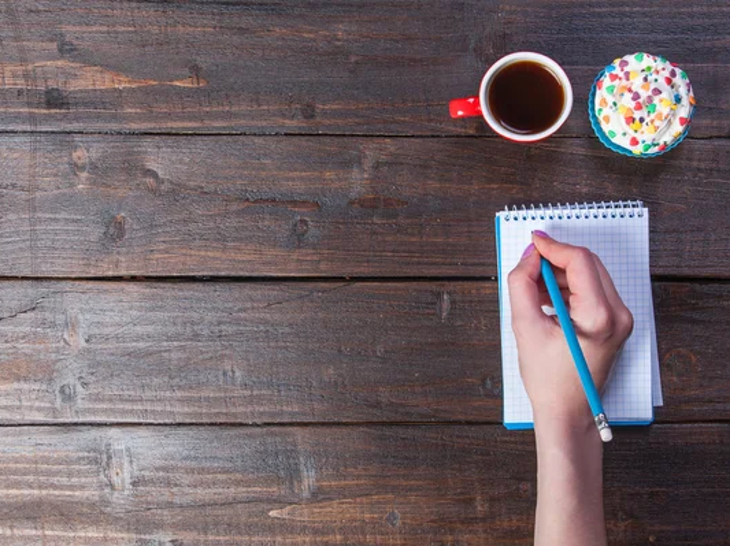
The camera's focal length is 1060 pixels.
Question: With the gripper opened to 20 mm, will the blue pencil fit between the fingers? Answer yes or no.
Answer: Yes.

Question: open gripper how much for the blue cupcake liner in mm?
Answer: About 78 mm.

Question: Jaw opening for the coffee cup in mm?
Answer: About 76 mm.

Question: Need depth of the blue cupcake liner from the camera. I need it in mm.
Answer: About 914 mm.

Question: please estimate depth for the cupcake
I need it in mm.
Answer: About 880 mm.

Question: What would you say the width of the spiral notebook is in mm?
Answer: About 135 mm.

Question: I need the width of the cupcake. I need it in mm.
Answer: About 87 mm.

